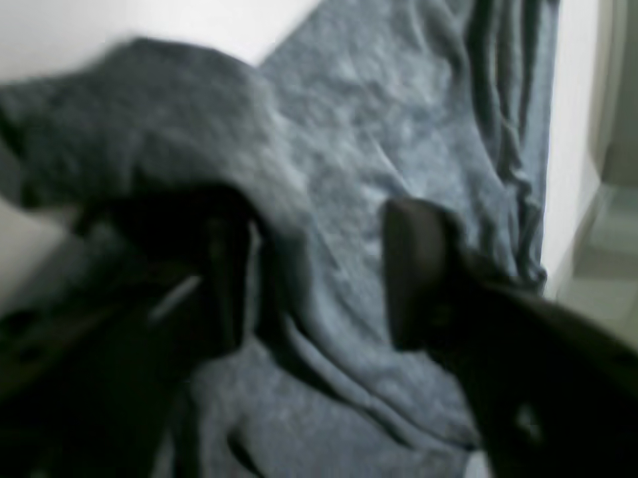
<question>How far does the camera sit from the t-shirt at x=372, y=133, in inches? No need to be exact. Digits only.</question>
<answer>8</answer>
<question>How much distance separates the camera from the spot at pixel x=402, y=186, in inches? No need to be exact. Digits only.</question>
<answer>9</answer>
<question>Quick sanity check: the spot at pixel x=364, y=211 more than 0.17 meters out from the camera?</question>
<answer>Yes.</answer>
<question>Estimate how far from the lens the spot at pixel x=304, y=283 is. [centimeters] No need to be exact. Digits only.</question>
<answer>16</answer>
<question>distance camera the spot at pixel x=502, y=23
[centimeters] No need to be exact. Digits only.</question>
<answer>26</answer>
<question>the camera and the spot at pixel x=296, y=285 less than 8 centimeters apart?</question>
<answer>No.</answer>
